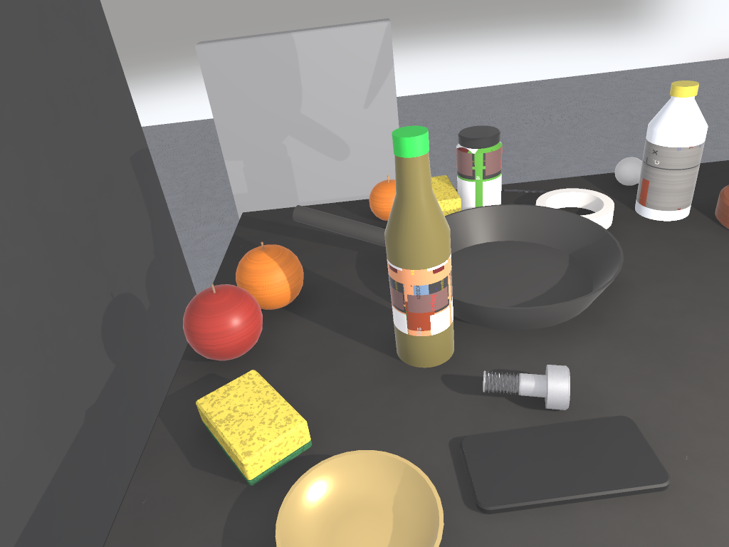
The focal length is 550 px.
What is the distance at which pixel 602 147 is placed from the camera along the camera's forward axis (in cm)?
335.8

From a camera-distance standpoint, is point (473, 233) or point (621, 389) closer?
point (621, 389)

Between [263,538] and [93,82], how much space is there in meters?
0.618

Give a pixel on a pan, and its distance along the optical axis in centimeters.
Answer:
(512, 262), 69.1 centimeters

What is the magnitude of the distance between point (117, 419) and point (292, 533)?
1.326ft

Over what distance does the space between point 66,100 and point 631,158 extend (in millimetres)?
777

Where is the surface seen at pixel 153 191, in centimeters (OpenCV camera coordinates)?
(-33.7, -13.1, 88.1)

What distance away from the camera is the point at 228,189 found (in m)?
3.454

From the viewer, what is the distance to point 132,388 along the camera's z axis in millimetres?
748

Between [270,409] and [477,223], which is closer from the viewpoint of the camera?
[270,409]

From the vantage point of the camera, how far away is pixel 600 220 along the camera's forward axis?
72.7 centimetres

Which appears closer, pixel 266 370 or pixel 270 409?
pixel 270 409

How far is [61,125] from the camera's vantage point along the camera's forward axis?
0.644 m

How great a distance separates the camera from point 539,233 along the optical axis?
0.722m

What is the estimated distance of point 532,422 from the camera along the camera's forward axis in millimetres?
476

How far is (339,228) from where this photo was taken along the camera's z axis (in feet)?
2.344

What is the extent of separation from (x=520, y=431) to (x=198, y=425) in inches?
11.50

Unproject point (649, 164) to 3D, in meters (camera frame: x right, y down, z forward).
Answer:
(0.375, -0.144, 0.725)

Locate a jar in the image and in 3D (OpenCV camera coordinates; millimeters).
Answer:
(479, 167), at (160, -148, 765)
